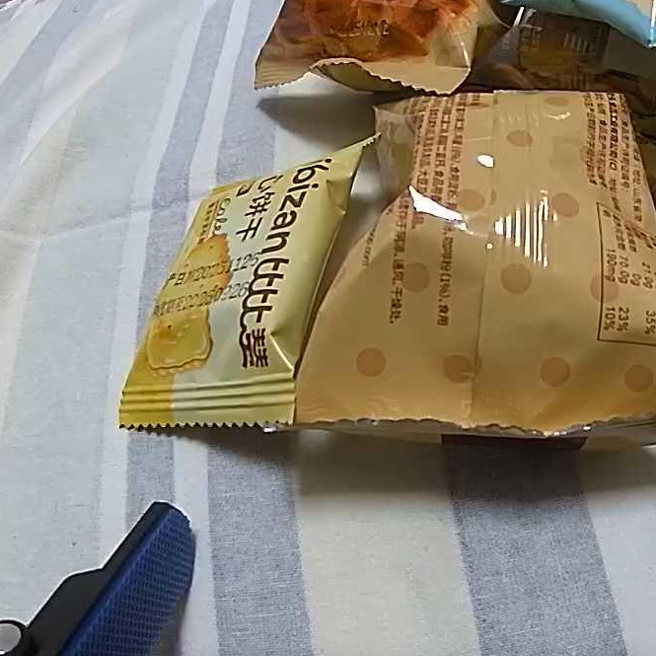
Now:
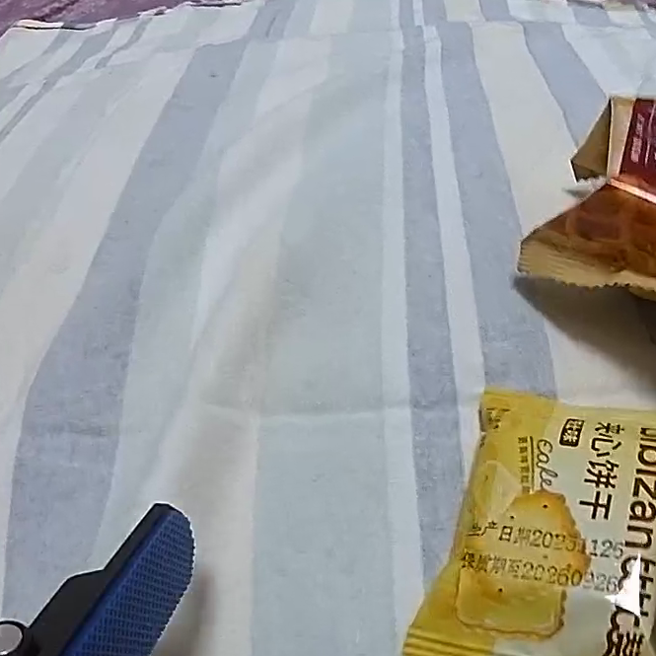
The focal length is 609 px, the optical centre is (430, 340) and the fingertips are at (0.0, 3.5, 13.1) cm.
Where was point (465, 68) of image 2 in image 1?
out of view
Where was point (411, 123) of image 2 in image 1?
[217, 9]
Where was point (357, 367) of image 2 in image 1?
[117, 188]
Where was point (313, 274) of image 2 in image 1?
[101, 131]
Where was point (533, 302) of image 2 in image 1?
[271, 115]
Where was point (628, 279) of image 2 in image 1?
[321, 63]
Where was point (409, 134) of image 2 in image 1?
[212, 17]
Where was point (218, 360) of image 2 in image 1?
[11, 200]
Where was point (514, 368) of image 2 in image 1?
[242, 166]
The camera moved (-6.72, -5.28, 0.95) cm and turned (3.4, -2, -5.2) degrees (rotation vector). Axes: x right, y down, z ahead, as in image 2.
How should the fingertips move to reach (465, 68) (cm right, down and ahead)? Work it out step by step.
Match in image 1: out of view, so can't triangulate
Estimated depth ~ 27.9 cm
Right of the camera ~ 1.7 cm
Down from the camera ~ -13.4 cm
From the fingertips = (right, down, depth) - fingertips = (1.7, -13.4, 27.9) - (0.0, 3.5, 13.1) = (1.7, -16.9, 14.8) cm
Would the fingertips close on that exact spot? no
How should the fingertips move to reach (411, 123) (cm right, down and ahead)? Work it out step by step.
Match in image 1: (217, 9)
Lens distortion: too large to triangulate
Estimated depth ~ 24.0 cm
Right of the camera ~ -0.8 cm
Down from the camera ~ -8.9 cm
From the fingertips = (right, down, depth) - fingertips = (-0.8, -8.9, 24.0) - (0.0, 3.5, 13.1) = (-0.8, -12.4, 10.9) cm
Would the fingertips close on that exact spot? no
